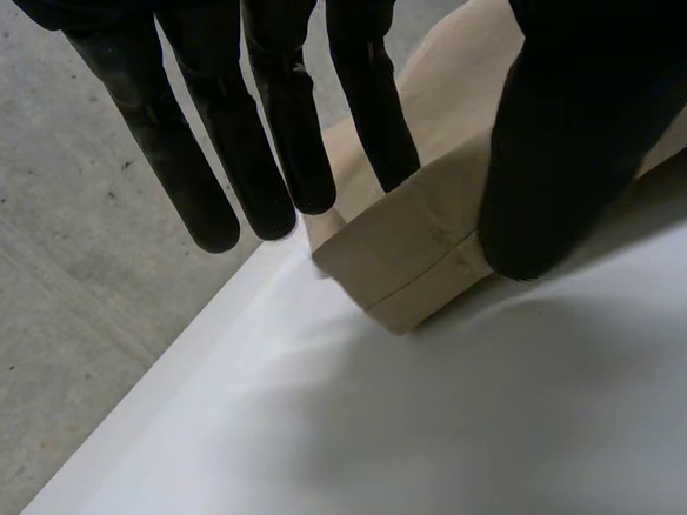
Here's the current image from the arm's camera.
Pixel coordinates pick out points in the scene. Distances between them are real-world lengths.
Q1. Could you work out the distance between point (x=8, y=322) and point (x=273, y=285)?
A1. Approximately 24.7 cm.

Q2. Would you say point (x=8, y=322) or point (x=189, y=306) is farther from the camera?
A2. The farther one is point (x=189, y=306).

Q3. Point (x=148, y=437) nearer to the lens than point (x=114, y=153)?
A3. Yes

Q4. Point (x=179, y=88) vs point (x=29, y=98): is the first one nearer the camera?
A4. No

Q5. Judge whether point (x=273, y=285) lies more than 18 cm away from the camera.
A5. Yes

